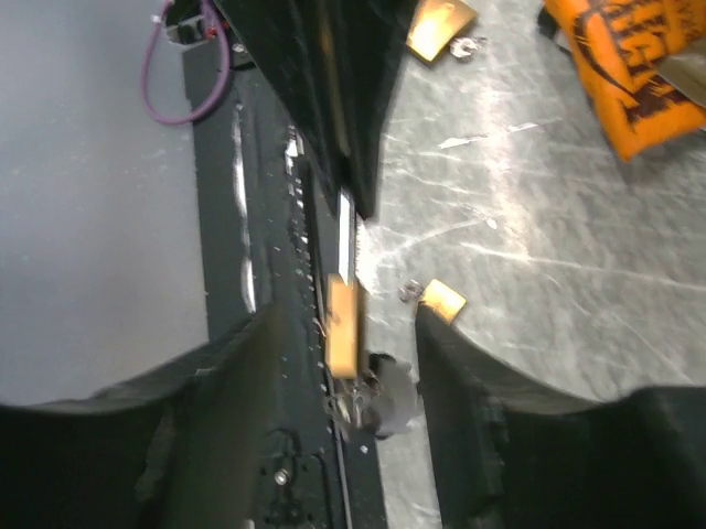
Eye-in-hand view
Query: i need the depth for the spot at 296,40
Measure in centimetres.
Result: 9.4 centimetres.
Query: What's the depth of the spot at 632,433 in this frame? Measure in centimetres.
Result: 3.5 centimetres.
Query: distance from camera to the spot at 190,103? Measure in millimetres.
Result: 493 millimetres.
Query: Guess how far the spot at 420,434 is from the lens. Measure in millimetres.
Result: 369 millimetres.
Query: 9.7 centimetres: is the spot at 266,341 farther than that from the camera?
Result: Yes.
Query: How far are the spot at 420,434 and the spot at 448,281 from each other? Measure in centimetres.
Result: 13.4 centimetres.
